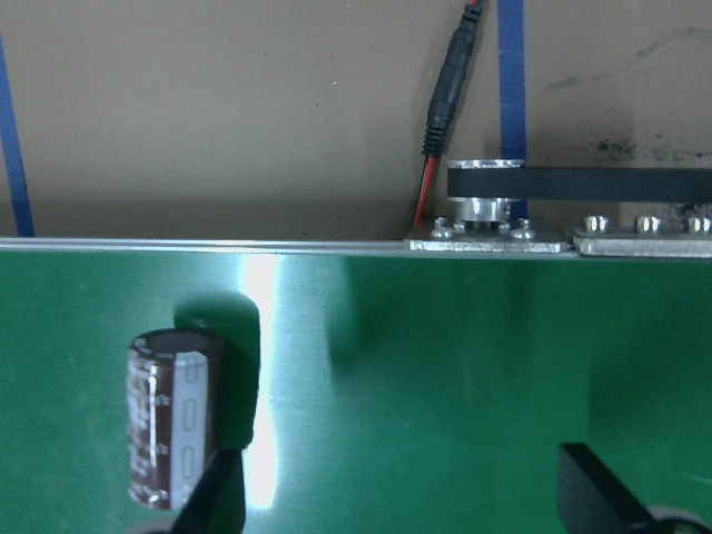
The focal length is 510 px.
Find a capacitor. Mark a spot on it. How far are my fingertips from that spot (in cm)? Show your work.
Where the fingertips would meet: pixel (397, 456), depth ≈ 16.0 cm
Capacitor: pixel (174, 364), depth ≈ 16.0 cm
Ahead = object depth - fingertip depth = 16.0 - 16.0 = 0.0 cm
Right of the fingertips ≈ -6.9 cm
Down from the fingertips ≈ -2.9 cm
Straight-line distance = √(ahead² + right² + down²) = √(0.0² + (-6.9)² + (-2.9)²) = 7.5 cm
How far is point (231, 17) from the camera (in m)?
0.223
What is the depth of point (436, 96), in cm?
20.7
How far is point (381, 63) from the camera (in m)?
0.215
